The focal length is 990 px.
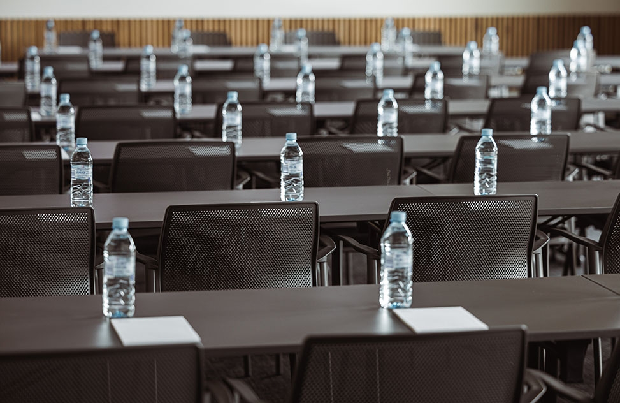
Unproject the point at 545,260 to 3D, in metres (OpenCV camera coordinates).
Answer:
(1.11, 0.28, 4.68)

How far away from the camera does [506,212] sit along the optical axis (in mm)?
3641

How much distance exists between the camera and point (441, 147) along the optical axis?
5867 mm

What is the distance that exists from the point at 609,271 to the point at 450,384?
186 centimetres

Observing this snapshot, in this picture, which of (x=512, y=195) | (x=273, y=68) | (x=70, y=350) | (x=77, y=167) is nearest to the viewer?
(x=70, y=350)

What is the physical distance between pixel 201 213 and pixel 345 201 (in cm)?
100

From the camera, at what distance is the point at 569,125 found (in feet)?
22.6

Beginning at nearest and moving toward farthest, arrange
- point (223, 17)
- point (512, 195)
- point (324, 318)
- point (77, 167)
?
point (324, 318)
point (512, 195)
point (77, 167)
point (223, 17)

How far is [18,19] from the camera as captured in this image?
54.6 ft

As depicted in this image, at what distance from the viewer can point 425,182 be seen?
6.38m

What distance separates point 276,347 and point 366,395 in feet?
1.10

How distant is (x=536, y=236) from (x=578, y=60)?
821cm

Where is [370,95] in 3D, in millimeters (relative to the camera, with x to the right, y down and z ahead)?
(525, -914, 8617)

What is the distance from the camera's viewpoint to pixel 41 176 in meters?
4.72

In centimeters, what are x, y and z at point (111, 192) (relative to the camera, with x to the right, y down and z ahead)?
(-94, -4, 471)

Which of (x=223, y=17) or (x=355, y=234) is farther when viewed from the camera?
(x=223, y=17)

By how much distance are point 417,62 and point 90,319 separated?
10308 mm

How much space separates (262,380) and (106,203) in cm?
104

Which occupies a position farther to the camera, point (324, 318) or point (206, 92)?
point (206, 92)

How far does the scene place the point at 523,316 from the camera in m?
2.74

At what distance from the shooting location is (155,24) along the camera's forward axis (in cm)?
1703

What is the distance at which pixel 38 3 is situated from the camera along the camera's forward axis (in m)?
16.6

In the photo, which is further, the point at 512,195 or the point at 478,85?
the point at 478,85
